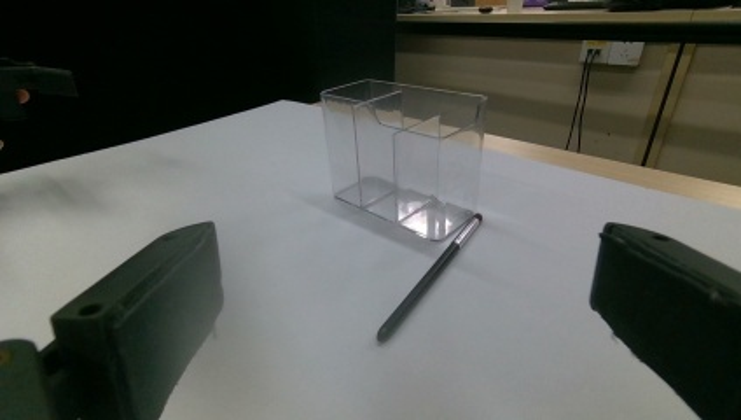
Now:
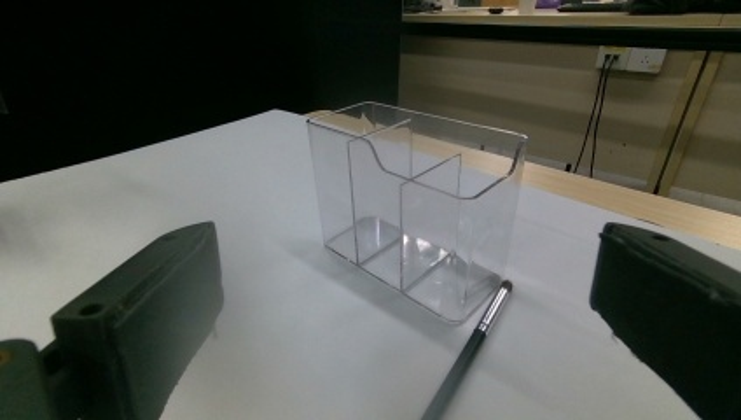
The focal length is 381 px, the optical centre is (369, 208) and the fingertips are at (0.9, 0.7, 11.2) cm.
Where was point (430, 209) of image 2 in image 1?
[417, 150]
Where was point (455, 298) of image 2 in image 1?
[437, 225]
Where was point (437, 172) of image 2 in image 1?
[423, 128]
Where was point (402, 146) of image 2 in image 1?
[396, 112]
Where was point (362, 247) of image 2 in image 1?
[365, 196]
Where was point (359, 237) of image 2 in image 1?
[363, 189]
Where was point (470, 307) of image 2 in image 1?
[449, 230]
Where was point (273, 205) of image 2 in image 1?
[289, 172]
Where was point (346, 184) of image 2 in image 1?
[352, 141]
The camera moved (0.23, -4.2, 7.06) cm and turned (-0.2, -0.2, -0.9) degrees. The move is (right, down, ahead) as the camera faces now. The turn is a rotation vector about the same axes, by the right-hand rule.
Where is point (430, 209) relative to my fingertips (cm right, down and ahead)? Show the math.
Same point in image 1: (417, 150)
Lens distortion: small
Without the rotation = (417, 150) rotated by (0.2, 0.2, 0.9) degrees = (419, 149)
Parallax in y = 149 - 209 = -60 px
Pixels from centre = 149 - 208 = -59 px
Depth = (focal length * move down - pixels from centre * move ahead) / parallax = (381 * (-4.2) - (-59) * 7.06) / (-60) = (-1600.2 - (-416.54)) / (-60) = -1183.66 / (-60) = 19.7 cm
Right of the camera = (x - centre x) * depth / focal length = (430 - 369) * 19.7 / 381 = 3.2 cm
Down from the camera = (y - centre y) * depth / focal length = (209 - 208) * 19.7 / 381 = 0.1 cm
Offset = (right, down, depth) - fingertips = (3.2, 0.1, 19.7) - (0.9, 0.7, 11.2) = (2.3, -0.6, 8.5) cm
Between the fingers? no
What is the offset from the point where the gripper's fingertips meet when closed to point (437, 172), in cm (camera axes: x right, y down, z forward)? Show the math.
Same point in image 1: (423, 128)
Lens distortion: small
Without the rotation = (423, 128) rotated by (0.2, 0.2, 0.9) degrees = (426, 127)
Parallax in y = 127 - 172 = -45 px
Pixels from centre = 127 - 208 = -81 px
Depth = (focal length * move down - pixels from centre * move ahead) / parallax = (381 * (-4.2) - (-81) * 7.06) / (-45) = (-1600.2 - (-571.86)) / (-45) = -1028.34 / (-45) = 22.9 cm
Right of the camera = (x - centre x) * depth / focal length = (437 - 369) * 22.9 / 381 = 4.1 cm
Down from the camera = (y - centre y) * depth / focal length = (172 - 208) * 22.9 / 381 = -2.2 cm
Offset = (right, down, depth) - fingertips = (4.1, -2.2, 22.9) - (0.9, 0.7, 11.2) = (3.2, -2.9, 11.7) cm
Between the fingers? no
